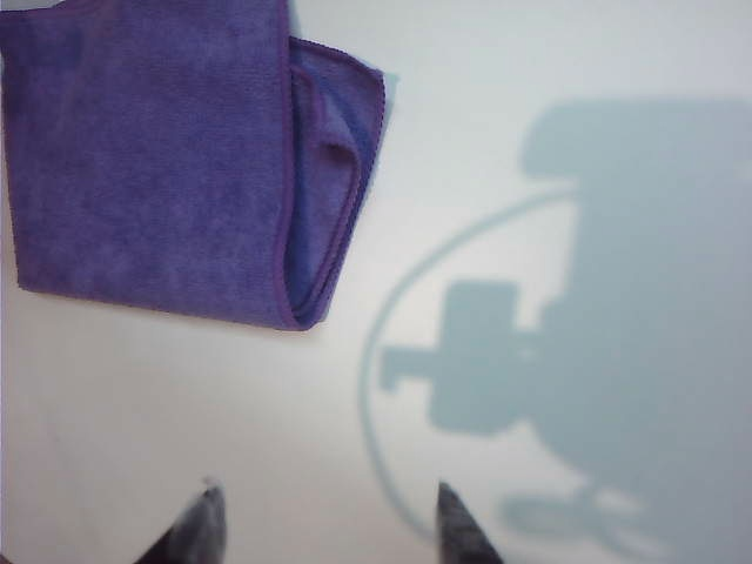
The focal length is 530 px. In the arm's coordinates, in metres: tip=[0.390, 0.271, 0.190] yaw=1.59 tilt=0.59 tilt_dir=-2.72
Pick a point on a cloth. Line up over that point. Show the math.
Cloth: at (165, 163)
Going straight down, the gripper lands at: (451, 362)
Error right in the picture ≈ -0.134 m
Error up in the picture ≈ 0.090 m
Picture right, in the arm's axes = (cos(yaw), sin(yaw)) = (cos(1.59), sin(1.59)) = (-0.019, 1.000)
Picture up, in the arm's axes = (-sin(yaw), cos(yaw)) = (-1.000, -0.019)
Move = error right × picture right + error up × picture up = -0.134 × (-0.019, 1.000) + 0.090 × (-1.000, -0.019) = (-0.087, -0.136) m
New position = tip + move = (0.390, 0.271) + (-0.087, -0.136) = (0.303, 0.135) m
Length of the move = √((-0.087)² + (-0.136)²) = 0.161 m
Lined up before moving (within 0.02 m)? 0.161 ≥ 0.02, so no
